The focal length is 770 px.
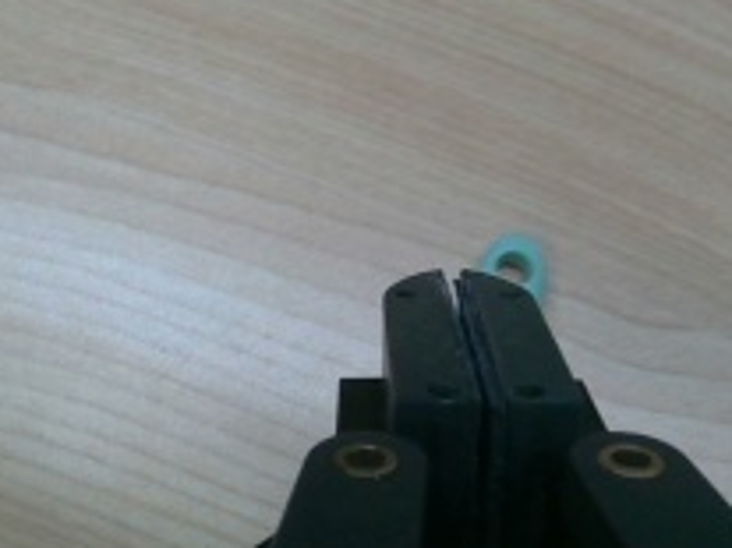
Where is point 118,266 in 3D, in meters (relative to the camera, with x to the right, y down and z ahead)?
(-0.056, -0.002, 0.175)

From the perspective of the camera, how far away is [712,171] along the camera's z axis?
181mm

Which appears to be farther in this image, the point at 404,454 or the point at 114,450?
the point at 114,450

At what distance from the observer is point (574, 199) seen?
17.9 cm

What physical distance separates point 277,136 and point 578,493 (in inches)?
5.36

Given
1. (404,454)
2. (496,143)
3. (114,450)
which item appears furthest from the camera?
(496,143)

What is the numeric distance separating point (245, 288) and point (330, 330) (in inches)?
0.85

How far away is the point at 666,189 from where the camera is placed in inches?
7.06

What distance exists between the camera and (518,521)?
3.03 inches

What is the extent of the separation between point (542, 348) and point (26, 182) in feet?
0.47

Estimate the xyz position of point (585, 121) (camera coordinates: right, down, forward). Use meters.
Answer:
(0.053, -0.037, 0.186)

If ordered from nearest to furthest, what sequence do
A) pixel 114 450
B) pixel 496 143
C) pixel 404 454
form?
pixel 404 454 < pixel 114 450 < pixel 496 143

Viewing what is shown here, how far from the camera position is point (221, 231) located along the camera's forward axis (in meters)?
0.18

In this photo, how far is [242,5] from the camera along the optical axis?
0.20 m

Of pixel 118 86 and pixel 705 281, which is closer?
pixel 705 281

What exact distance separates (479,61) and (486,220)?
4.4 cm

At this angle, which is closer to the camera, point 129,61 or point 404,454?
point 404,454

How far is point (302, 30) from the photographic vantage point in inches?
7.77

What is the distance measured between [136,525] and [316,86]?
109mm

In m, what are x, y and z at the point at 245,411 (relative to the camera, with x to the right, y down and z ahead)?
(-0.025, 0.029, 0.164)

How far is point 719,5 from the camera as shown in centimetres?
19.7

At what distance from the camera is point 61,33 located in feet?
0.65
